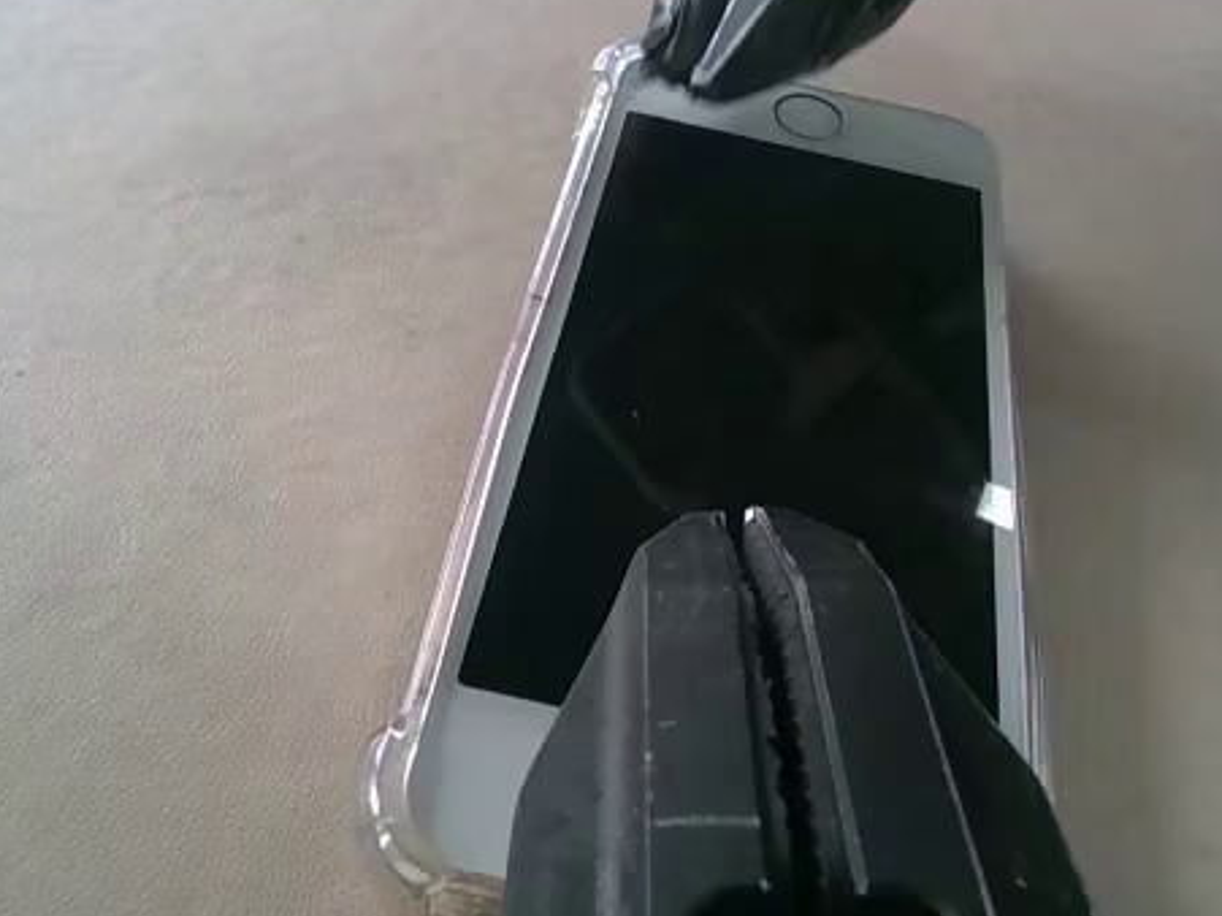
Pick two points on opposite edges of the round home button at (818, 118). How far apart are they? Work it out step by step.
Real size ≈ 1.1 cm
Edge pixels: (775, 110), (844, 124)
Size in the image = sqrt((844 - 775)^2 + (124 - 110)^2) = 70 px
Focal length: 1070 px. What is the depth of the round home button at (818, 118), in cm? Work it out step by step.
Distance from the camera = focal length * real size / size in the image = 1070 * 1.1 / 70 = 16.8 cm
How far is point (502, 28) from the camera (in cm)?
18.2
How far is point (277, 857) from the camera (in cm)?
9.2
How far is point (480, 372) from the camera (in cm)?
13.2
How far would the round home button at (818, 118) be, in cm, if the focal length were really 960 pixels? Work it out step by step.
Distance from the camera = focal length * real size / size in the image = 960 * 1.1 / 70 = 15.1 cm
